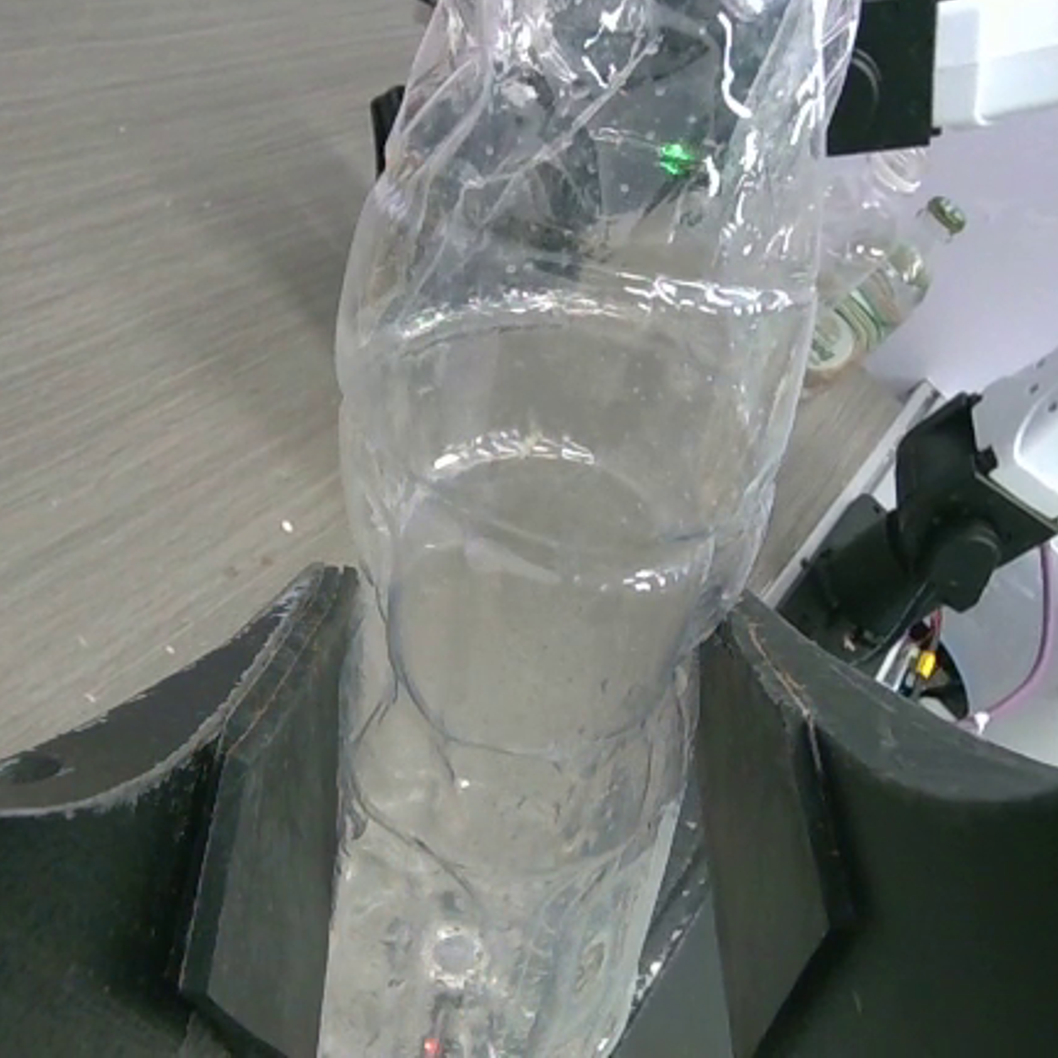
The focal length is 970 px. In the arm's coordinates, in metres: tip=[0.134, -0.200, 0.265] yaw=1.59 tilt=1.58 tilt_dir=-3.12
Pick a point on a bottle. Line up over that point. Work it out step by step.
Bottle: at (578, 298)
Going straight down, the gripper lands at: (522, 592)
Offset right in the image ≈ -0.019 m, ignoring height (the point only appears right of the landing spot because of the viewpoint)
Offset up in the image ≈ 0.006 m
Image right, in the arm's axes = (cos(yaw), sin(yaw)) = (cos(1.59), sin(1.59)) = (-0.019, 1.000)
Image up, in the arm's axes = (-sin(yaw), cos(yaw)) = (-1.000, -0.019)
Move = offset right × image right + offset up × image up = -0.019 × (-0.019, 1.000) + 0.006 × (-1.000, -0.019) = (-0.006, -0.019) m
Target = tip + move = (0.134, -0.200) + (-0.006, -0.019) = (0.128, -0.219) m
Length of the move = √((-0.006)² + (-0.019)²) = 0.01992 m
Lined up before the move (within 0.02 m)? 0.01992 < 0.02, so yes
